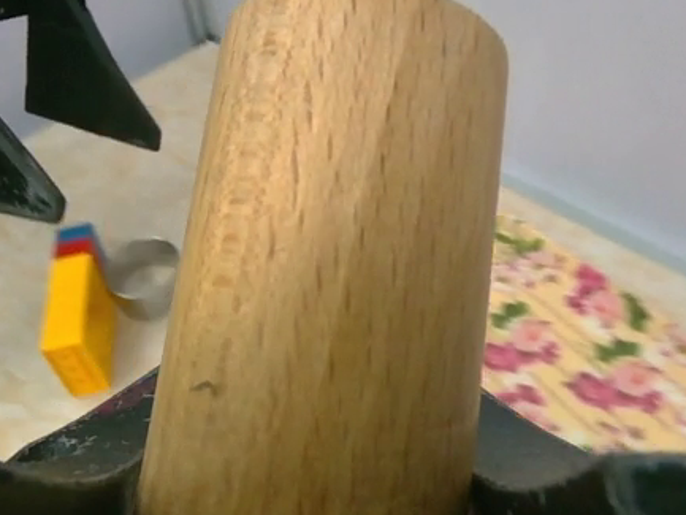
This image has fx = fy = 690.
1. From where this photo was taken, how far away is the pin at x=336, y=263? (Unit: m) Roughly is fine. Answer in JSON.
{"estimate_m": 0.06}
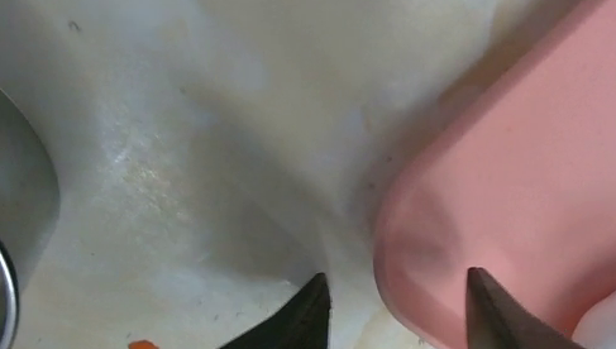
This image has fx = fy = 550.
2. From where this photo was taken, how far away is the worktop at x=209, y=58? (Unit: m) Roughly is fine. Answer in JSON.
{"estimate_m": 0.12}
